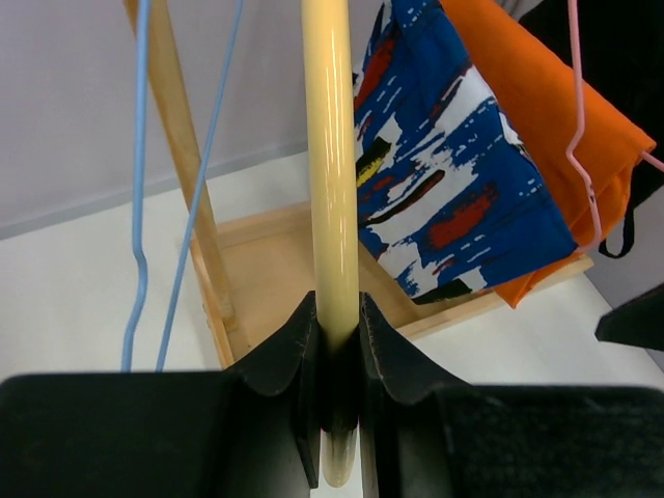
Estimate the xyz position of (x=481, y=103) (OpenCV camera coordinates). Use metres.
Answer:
(0.115, -0.116, 0.320)

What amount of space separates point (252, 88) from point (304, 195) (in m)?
0.181

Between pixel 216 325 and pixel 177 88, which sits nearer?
pixel 177 88

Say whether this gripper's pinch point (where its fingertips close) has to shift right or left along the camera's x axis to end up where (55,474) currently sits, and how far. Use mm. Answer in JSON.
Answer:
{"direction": "left", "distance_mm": 22}

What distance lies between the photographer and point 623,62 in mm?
386

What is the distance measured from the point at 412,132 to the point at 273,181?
339 millimetres

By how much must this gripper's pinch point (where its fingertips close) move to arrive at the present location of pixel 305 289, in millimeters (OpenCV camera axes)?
(-47, 39, 436)

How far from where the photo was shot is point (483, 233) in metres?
0.372

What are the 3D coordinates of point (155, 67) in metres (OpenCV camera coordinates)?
(-0.084, -0.084, 0.185)

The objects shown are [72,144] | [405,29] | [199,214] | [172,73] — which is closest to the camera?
[172,73]

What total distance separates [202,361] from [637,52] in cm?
58.2

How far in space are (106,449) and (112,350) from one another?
56.5 centimetres

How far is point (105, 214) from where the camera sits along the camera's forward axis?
1.967ft

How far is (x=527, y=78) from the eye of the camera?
1.131 feet

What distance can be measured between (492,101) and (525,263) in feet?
0.452

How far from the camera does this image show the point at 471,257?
1.294 ft

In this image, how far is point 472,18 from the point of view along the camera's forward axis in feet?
1.251

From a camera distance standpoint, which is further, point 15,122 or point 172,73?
point 15,122

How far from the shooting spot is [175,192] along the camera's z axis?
0.636 m

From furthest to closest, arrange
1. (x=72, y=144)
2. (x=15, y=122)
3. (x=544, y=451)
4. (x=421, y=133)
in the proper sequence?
(x=72, y=144) > (x=15, y=122) > (x=421, y=133) > (x=544, y=451)

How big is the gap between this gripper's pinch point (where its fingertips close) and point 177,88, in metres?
0.137

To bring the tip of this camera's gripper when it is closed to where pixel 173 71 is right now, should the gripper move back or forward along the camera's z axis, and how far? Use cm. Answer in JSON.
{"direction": "forward", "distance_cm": 4.1}

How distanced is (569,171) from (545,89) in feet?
0.237

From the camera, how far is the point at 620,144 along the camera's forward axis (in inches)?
11.34

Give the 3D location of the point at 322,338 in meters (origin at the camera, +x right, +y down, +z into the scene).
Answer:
(-0.004, 0.023, 0.106)

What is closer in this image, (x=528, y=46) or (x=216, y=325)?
(x=528, y=46)

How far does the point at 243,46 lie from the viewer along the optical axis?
51.3 cm
